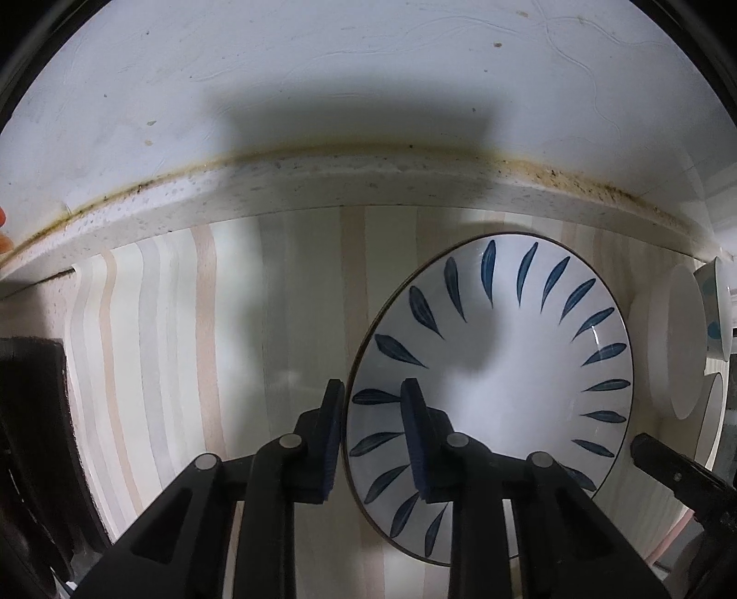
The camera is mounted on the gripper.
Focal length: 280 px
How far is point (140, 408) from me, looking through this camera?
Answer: 0.13 meters or so.
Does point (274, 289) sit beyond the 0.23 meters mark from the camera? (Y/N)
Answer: N.
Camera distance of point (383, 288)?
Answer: It's 0.14 meters away.
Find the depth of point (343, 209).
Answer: 0.15 meters.
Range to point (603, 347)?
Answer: It's 0.14 meters away.
